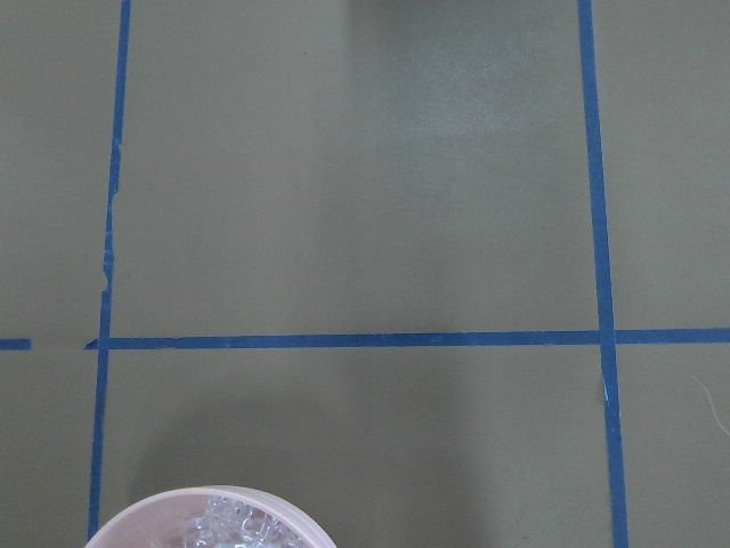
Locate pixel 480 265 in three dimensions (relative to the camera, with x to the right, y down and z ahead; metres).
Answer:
(0.087, -0.005, 0.402)

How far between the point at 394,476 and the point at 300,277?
16.9 centimetres

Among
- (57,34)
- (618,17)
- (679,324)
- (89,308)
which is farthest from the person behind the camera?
(57,34)

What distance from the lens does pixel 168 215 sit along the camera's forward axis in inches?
17.97

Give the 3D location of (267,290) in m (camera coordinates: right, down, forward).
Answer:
(-0.081, 0.015, 0.431)

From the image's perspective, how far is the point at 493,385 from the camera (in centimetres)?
38.9

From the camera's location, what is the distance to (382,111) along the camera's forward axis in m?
0.43

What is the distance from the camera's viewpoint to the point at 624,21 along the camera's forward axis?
40.6 centimetres

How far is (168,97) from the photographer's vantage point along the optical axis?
472 mm

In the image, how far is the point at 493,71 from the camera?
1.379 feet

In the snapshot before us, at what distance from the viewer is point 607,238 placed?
0.39 m

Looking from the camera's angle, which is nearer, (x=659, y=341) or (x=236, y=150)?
(x=659, y=341)

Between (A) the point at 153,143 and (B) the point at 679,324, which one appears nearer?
(B) the point at 679,324

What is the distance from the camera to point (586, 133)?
0.40 metres

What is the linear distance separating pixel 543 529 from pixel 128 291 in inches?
14.86

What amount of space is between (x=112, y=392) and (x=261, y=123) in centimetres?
26.0

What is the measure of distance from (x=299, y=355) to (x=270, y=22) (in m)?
0.29

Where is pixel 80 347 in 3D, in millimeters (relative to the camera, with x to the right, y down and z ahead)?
(-247, 65, 456)

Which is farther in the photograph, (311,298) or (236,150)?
(236,150)

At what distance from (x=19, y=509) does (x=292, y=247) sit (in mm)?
323

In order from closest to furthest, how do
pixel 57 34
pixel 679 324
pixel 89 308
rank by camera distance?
pixel 679 324 → pixel 89 308 → pixel 57 34

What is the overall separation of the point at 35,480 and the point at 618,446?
0.47m

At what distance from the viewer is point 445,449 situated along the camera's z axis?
0.39m
